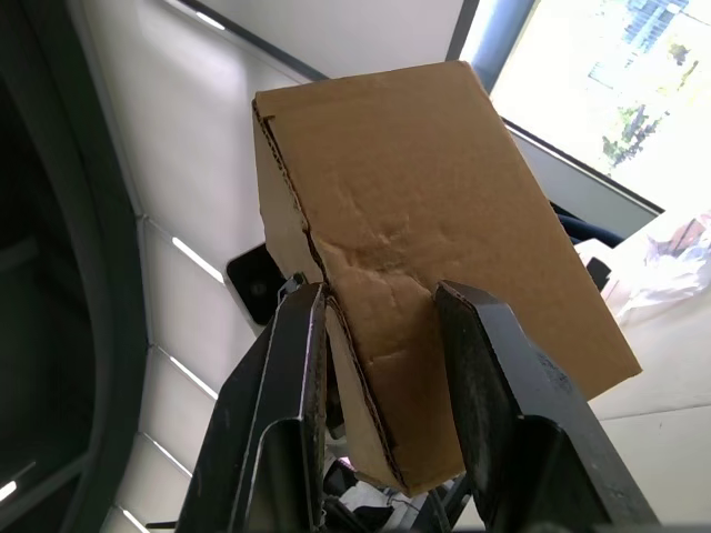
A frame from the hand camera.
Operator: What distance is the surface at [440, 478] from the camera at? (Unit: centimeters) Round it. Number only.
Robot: 9
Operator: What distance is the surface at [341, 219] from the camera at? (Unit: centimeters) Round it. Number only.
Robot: 11
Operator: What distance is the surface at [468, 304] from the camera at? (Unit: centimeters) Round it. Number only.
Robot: 8
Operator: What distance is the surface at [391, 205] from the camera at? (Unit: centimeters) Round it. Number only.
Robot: 11
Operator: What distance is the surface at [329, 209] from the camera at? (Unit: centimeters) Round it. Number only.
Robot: 11
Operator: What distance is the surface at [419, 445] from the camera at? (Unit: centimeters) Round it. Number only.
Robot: 9
